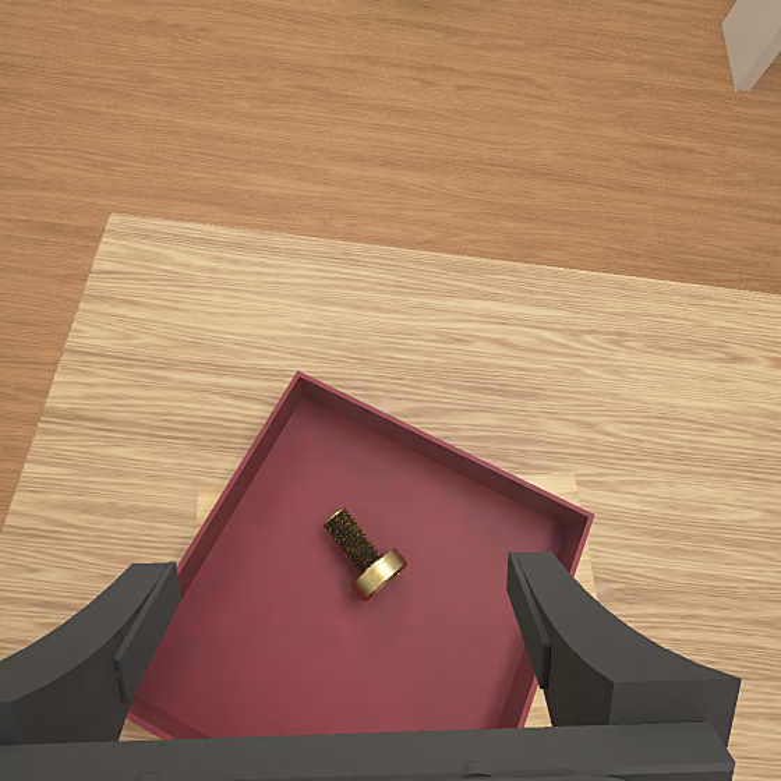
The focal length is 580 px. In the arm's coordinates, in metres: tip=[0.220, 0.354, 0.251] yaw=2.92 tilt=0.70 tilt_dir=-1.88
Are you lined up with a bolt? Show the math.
Bolt: at (364, 555)
Where the gripper would land if lowered straight down: (338, 614)
Gap right in the image ≈ 0.016 m
Gap up in the image ≈ 0.033 m
Image right, in the arm's axes = (cos(yaw), sin(yaw)) = (cos(2.92), sin(2.92)) = (-0.976, 0.220)
Image up, in the arm's axes = (-sin(yaw), cos(yaw)) = (-0.220, -0.976)
Move = gap right × image right + gap up × image up = 0.016 × (-0.976, 0.220) + 0.033 × (-0.220, -0.976) = (-0.023, -0.029) m
Goal = tip + move = (0.220, 0.354) + (-0.023, -0.029) = (0.197, 0.325) m
Distance to move = √((-0.023)² + (-0.029)²) = 0.037 m
Lined up (within 0.02 m)? 0.037 ≥ 0.02, so no
